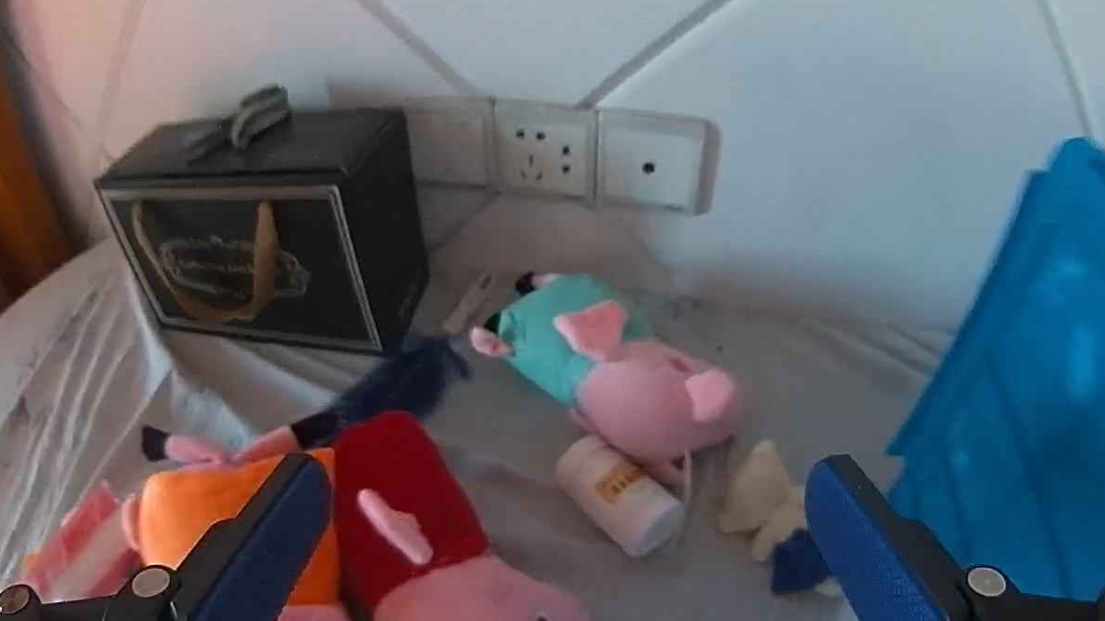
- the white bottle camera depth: 0.32 m.
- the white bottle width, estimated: 0.04 m.
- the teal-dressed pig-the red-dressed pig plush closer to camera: The red-dressed pig plush.
